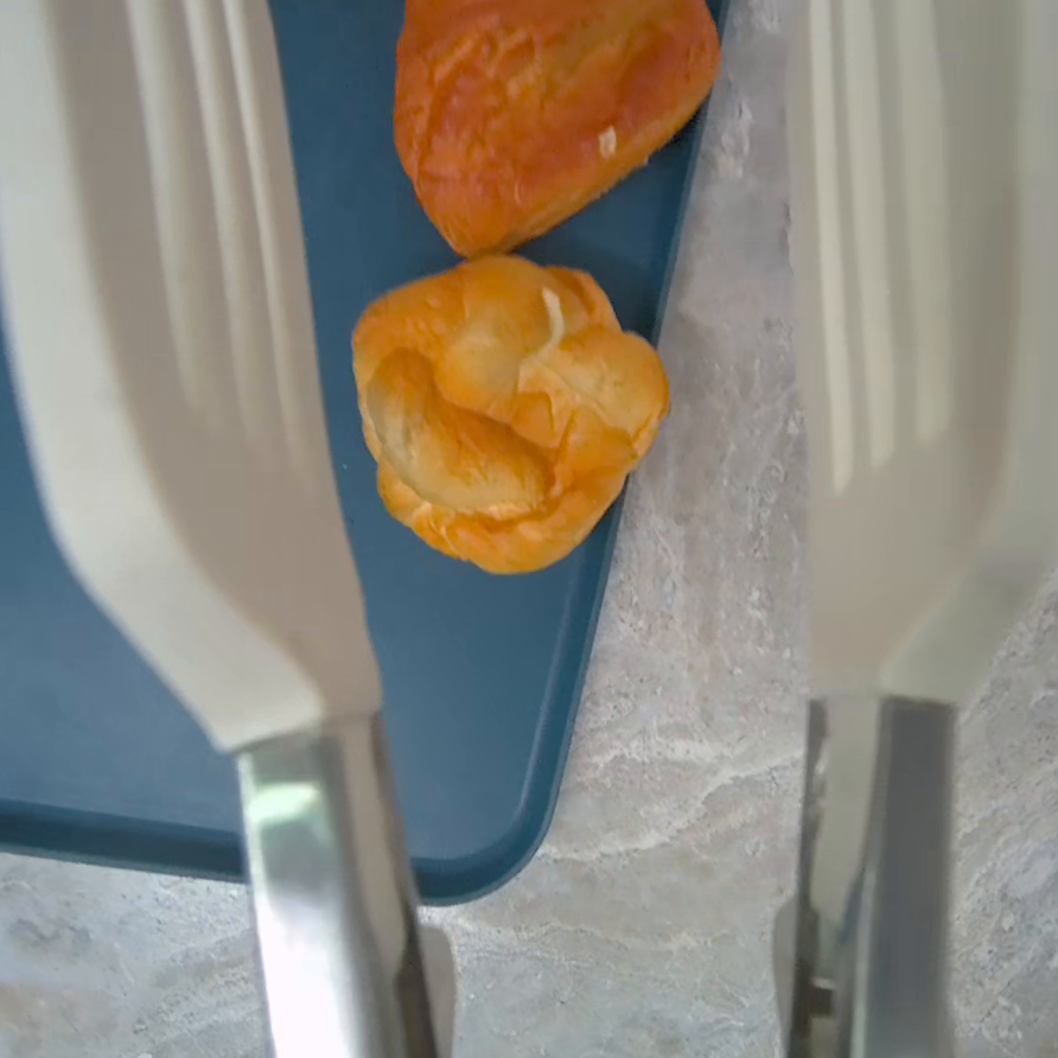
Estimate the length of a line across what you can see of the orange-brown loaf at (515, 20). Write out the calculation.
True span ~ 9.1 cm
Edges: (406, 20), (713, 20)
Apparent span = 713 - 406 = 307 px
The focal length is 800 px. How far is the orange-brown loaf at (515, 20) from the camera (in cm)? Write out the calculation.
Distance = focal length * true span / apparent span = 800 * 9.1 / 307 = 23.7 cm
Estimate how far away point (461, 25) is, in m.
0.22
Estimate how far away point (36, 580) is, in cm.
23.8
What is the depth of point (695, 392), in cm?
28.5
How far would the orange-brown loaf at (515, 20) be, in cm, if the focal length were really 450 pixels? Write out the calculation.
Distance = focal length * true span / apparent span = 450 * 9.1 / 307 = 13.3 cm
